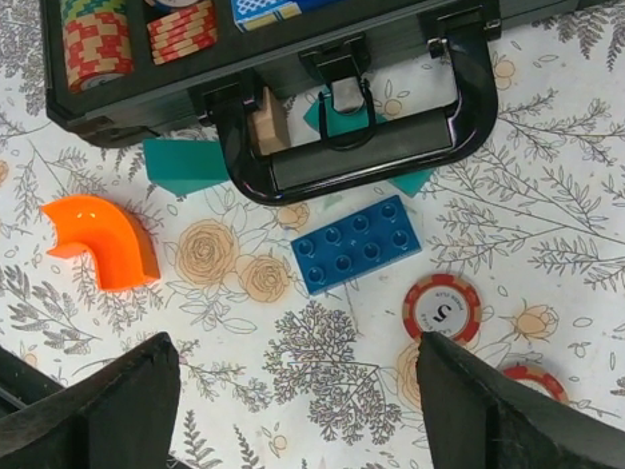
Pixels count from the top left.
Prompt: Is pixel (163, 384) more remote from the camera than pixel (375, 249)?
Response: no

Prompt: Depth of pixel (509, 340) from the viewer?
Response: Around 28.5cm.

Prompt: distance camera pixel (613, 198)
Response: Close to 28.6cm.

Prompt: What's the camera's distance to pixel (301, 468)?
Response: 30.0cm.

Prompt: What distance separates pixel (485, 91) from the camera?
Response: 27.4cm or so.

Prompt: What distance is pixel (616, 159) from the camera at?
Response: Its depth is about 28.9cm.

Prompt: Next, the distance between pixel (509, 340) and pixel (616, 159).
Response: Somewhere around 10.3cm.

